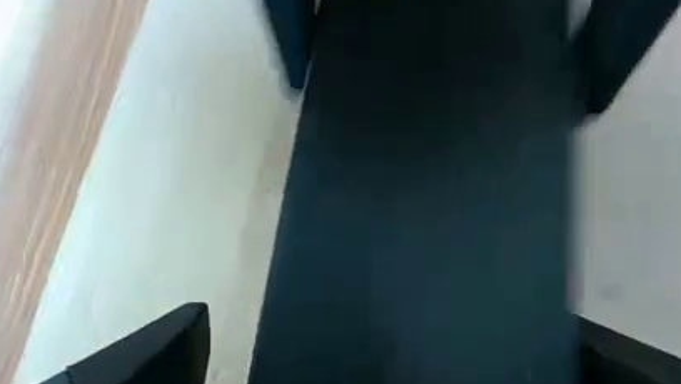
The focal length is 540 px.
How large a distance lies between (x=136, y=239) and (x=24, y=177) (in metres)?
0.039

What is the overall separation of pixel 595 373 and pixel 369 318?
0.036m

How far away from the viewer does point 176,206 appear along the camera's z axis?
0.503ft

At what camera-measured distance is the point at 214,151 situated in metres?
0.161

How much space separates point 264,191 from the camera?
0.157m

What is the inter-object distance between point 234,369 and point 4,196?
0.083 meters

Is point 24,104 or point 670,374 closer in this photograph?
point 670,374

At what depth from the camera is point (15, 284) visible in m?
0.142

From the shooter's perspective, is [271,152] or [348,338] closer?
[348,338]

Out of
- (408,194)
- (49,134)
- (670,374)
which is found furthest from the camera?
(49,134)

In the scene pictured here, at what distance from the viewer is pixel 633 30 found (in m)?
0.108

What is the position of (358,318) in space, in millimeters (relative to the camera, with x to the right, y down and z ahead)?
(3, 21, 88)

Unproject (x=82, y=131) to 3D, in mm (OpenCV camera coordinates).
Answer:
(-77, -18, 160)

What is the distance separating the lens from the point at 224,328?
14.1 centimetres

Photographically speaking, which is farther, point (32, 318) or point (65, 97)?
point (65, 97)

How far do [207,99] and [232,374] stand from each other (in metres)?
0.083

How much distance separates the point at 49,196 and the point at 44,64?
45 millimetres

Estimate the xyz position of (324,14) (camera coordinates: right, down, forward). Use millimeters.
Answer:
(-3, -36, 114)

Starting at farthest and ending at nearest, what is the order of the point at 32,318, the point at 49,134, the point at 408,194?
the point at 49,134 > the point at 32,318 > the point at 408,194

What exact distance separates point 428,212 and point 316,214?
1.9 cm

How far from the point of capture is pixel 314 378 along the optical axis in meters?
0.084

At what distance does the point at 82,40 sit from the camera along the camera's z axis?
17.2cm

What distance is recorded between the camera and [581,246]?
0.157 m
